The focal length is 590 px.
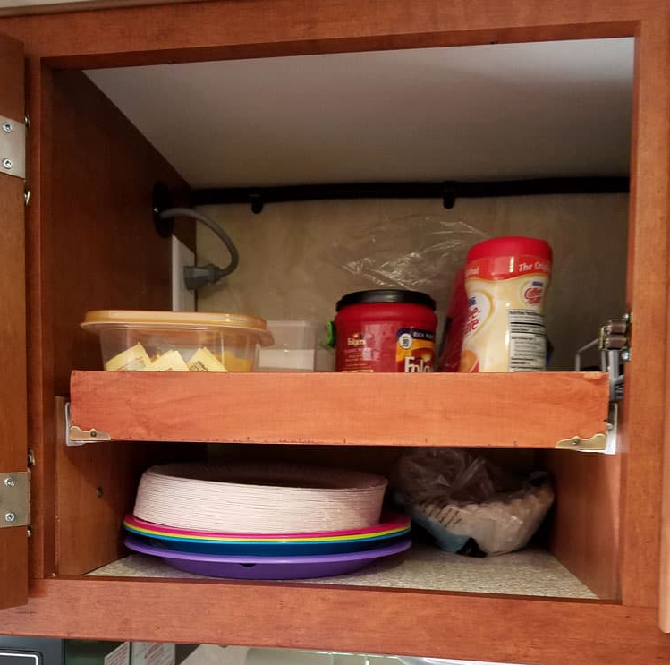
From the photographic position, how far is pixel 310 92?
737 mm

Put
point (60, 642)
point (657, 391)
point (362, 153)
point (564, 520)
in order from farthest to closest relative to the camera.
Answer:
1. point (362, 153)
2. point (564, 520)
3. point (60, 642)
4. point (657, 391)

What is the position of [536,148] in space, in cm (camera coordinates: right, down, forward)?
(30, -28, 88)

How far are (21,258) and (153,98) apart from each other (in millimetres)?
305

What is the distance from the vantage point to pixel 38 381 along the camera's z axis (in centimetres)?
58

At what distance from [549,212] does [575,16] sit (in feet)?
1.55

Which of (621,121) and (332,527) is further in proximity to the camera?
(621,121)

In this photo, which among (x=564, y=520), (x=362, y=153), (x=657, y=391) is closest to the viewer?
(x=657, y=391)

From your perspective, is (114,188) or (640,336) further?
(114,188)

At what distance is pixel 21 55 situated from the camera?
22.7 inches

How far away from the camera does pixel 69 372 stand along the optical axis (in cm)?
64

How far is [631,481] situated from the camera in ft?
1.71

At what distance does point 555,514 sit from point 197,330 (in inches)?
20.8

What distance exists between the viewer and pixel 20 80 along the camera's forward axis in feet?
1.89

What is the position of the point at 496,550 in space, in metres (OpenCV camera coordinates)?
(0.21, 0.28, 0.75)

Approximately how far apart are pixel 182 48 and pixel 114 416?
0.37 meters

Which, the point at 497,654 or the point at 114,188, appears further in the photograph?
the point at 114,188

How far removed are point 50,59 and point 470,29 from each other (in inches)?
16.4

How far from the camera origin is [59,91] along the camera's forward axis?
65 cm

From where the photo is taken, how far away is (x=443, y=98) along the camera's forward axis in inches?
29.4

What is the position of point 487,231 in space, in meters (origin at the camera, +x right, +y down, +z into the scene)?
(0.26, -0.17, 1.00)

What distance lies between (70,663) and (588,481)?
592 mm

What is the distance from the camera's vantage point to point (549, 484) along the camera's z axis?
796 millimetres
